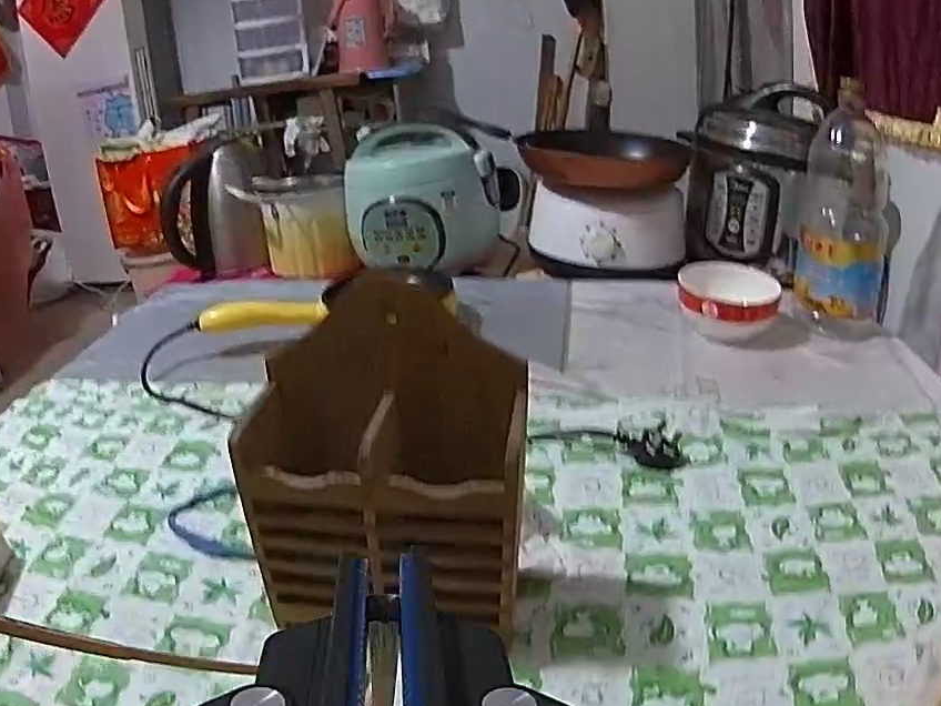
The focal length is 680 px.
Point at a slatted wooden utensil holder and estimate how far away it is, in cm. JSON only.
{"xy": [381, 442], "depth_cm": 34.0}
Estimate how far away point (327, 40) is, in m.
2.014
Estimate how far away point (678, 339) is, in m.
0.692
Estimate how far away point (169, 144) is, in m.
1.853
